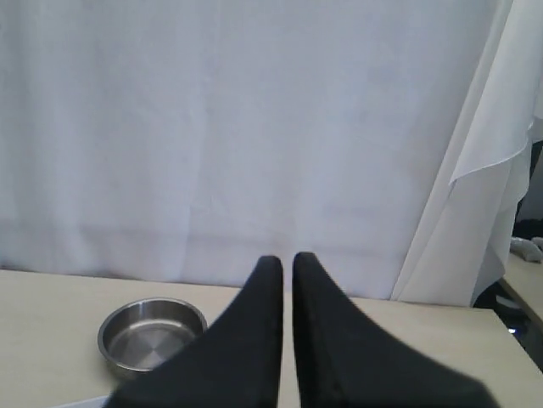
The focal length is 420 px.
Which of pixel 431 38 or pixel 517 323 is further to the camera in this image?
pixel 517 323

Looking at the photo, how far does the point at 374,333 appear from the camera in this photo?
0.074 m

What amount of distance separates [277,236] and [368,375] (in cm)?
84.6

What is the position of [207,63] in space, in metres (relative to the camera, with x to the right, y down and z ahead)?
(-0.114, -0.222, 0.753)

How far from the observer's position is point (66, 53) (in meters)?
0.746

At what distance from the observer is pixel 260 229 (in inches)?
35.16

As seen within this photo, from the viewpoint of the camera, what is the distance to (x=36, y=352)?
0.709 m

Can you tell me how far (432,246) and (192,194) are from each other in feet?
1.702

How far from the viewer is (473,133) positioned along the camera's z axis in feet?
2.439

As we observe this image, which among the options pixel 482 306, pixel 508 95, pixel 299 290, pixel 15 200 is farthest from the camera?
pixel 482 306

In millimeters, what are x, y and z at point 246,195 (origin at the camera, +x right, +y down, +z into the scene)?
(-51, 18, 860)

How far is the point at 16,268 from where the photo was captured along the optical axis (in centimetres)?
92.4

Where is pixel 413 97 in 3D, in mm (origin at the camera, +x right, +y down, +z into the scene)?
(265, -167, 782)

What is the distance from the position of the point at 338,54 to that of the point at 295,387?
57.6 cm

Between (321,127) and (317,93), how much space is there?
66mm

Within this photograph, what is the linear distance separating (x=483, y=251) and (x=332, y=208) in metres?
0.344

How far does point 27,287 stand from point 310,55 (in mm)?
727

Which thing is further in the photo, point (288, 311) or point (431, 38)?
point (288, 311)

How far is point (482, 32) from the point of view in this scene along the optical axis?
2.415 feet

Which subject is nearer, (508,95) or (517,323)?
(508,95)

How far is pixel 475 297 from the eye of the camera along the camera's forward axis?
98.7cm

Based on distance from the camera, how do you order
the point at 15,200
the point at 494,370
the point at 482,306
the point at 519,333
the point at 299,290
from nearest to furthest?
the point at 299,290 → the point at 494,370 → the point at 15,200 → the point at 482,306 → the point at 519,333

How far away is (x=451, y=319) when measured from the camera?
0.926 meters
